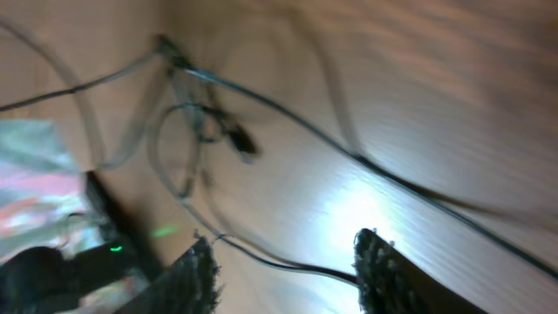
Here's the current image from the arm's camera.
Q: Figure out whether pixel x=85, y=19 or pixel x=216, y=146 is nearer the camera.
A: Pixel x=216, y=146 is closer to the camera.
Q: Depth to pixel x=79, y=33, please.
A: Roughly 50.8 centimetres.
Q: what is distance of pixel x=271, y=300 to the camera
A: Estimated at 28.2 centimetres.
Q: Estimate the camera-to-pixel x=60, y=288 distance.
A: I'd say 36.7 centimetres.
